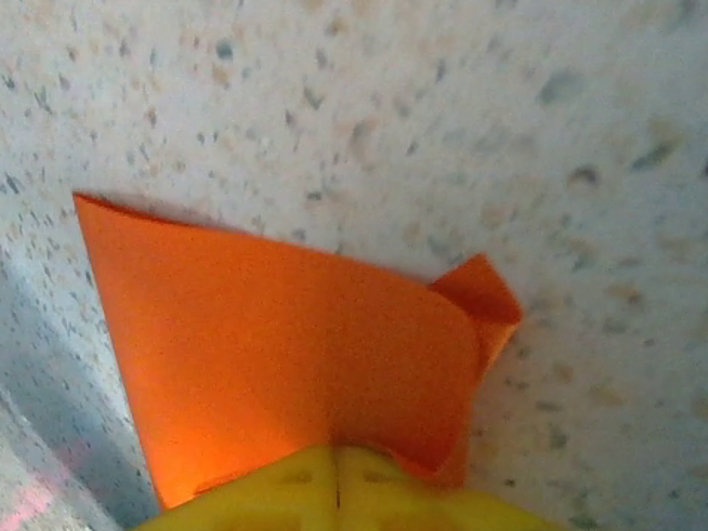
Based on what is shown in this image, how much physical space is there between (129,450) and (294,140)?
11.2 centimetres

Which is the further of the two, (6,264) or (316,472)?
(6,264)

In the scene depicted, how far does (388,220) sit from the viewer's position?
2.72 inches

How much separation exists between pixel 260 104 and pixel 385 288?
0.03m

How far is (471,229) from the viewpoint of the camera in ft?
0.21

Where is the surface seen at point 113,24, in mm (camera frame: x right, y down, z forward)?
(-36, -36, 84)

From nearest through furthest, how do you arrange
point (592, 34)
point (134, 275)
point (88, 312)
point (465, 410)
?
point (592, 34), point (465, 410), point (134, 275), point (88, 312)

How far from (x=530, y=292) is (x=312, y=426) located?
0.04 meters

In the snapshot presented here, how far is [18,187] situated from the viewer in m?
0.13

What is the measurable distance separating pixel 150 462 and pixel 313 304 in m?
0.08

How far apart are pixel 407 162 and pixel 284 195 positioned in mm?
20

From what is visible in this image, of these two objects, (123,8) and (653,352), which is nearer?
(653,352)

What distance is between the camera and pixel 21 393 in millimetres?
189

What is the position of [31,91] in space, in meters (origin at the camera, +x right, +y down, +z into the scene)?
(-0.061, -0.033, 0.106)

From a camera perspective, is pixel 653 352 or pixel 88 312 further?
pixel 88 312

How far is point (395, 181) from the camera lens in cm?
6.6

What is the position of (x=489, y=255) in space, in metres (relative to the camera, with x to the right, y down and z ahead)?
(0.014, -0.001, 0.063)

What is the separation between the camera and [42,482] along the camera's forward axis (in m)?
0.22

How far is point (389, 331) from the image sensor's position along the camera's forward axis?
0.245 ft

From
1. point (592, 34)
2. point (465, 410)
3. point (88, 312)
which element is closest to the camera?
point (592, 34)

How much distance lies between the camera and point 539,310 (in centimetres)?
6.2

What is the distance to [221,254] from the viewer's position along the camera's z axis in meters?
0.09
